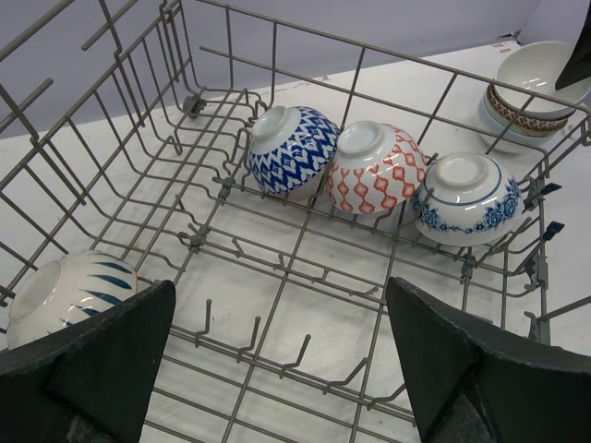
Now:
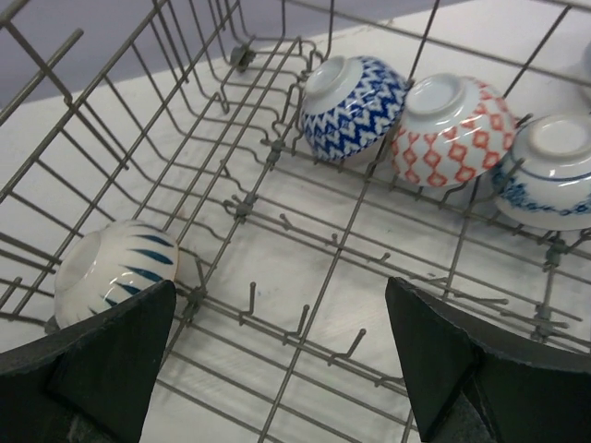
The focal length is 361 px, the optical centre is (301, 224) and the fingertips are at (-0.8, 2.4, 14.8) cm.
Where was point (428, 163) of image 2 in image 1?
[358, 194]
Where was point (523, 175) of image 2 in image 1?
[434, 202]
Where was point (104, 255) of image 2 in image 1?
[64, 281]
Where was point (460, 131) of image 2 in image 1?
[382, 167]
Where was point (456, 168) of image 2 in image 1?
[381, 197]
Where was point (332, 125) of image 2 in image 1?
[276, 163]
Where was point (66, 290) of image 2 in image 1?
[24, 317]
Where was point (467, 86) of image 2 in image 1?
[385, 131]
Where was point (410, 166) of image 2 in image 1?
[344, 197]
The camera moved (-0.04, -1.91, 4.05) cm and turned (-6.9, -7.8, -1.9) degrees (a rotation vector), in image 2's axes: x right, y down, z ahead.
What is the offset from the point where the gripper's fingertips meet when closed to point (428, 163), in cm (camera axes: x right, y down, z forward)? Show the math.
Match in image 1: (358, 194)
Lens distortion: small, but the shift is too small to rely on once the turn is undone
Estimated depth ≈ 30.9 cm
Right of the camera = (x - centre x) · depth / focal length = (428 - 301) · 30.9 / 361 = 10.9 cm
Down from the camera = (y - centre y) · depth / focal length = (163 - 224) · 30.9 / 361 = -5.2 cm
Offset = (right, down, depth) - fingertips = (10.9, -5.2, 30.9) - (-0.8, 2.4, 14.8) = (11.7, -7.6, 16.1) cm
Between the fingers? no
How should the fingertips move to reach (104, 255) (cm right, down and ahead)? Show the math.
Match in image 1: (64, 281)
Lens distortion: small
Corrected for the turn = (64, 281) rotated by (6.9, 7.8, 1.9) degrees = (130, 228)
Shift in y = 228 - 255 = -27 px
Pixels from centre = 228 - 224 = 4 px
Depth = (focal length · move down - pixels from centre · move ahead) / shift = (361 · (-1.91) - 4 · 4.05) / (-27) = (-689.51 - 16.2) / (-27) = -705.71 / (-27) = 26.1 cm
Right of the camera ≈ -14.4 cm
Down from the camera ≈ 2.3 cm
Offset = (right, down, depth) - fingertips = (-14.4, 2.3, 26.1) - (-0.8, 2.4, 14.8) = (-13.6, -0.1, 11.3) cm
Between the fingers? no
